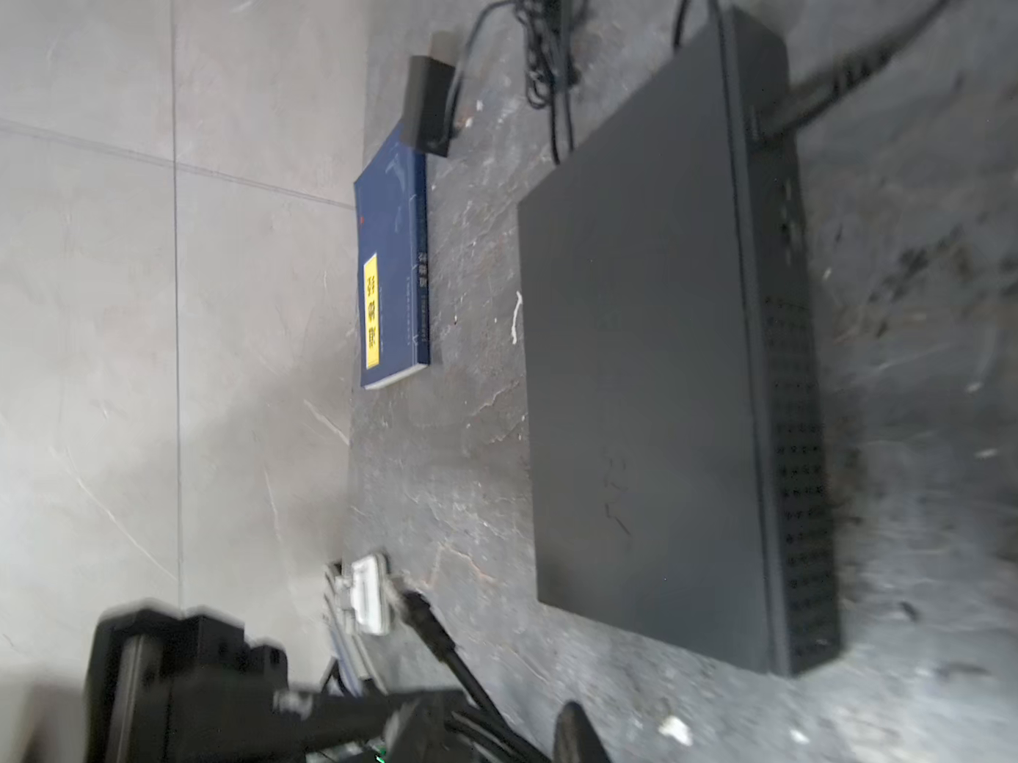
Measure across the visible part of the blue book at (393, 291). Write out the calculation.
Physical size ≈ 18.9 cm
Edges: (388, 136), (396, 380)
Size in the image = √((396 - 388)² + (380 - 136)²) = 244 px
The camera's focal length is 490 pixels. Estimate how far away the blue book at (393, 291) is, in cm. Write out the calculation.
Depth = focal length · physical size / size in the image = 490 · 18.9 / 244 = 38.0 cm
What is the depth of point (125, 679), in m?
0.142
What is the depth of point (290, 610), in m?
0.681
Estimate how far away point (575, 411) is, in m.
0.181
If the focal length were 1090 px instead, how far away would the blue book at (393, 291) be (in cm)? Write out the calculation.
Depth = focal length · physical size / size in the image = 1090 · 18.9 / 244 = 84.4 cm
